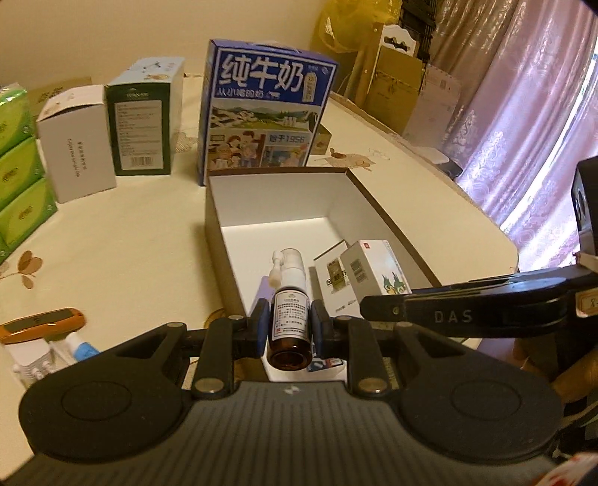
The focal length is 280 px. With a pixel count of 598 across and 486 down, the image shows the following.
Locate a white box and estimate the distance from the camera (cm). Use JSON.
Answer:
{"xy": [75, 146], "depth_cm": 36.5}

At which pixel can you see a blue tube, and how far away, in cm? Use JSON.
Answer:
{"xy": [80, 346], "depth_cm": 24.7}

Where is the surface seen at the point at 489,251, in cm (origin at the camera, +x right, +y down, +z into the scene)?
(56.1, 3.8, 64.5)

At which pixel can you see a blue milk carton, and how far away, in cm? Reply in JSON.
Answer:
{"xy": [262, 112], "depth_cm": 46.7}

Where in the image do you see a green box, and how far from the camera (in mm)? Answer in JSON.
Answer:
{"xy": [144, 120], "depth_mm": 439}

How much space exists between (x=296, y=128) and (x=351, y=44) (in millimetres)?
1006

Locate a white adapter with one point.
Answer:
(28,361)

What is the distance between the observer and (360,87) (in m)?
1.164

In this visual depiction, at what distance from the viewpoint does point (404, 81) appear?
0.983 metres

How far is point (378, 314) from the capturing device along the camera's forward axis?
184 mm

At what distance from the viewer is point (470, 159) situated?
1477mm

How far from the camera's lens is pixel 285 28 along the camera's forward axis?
1.080 metres

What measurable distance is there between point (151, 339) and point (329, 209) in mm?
481

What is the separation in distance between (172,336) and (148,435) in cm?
4.8

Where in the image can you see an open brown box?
[213,224]

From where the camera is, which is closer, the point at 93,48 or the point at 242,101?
the point at 242,101

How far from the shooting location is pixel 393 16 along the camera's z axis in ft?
3.219

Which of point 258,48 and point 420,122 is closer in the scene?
point 258,48

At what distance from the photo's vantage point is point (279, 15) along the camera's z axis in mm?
1010

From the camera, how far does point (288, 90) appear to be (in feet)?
1.476

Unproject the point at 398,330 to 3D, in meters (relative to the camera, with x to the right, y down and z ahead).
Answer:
(0.038, 0.033, 0.090)

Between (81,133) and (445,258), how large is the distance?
30.77 inches

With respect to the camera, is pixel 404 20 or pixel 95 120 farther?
pixel 404 20
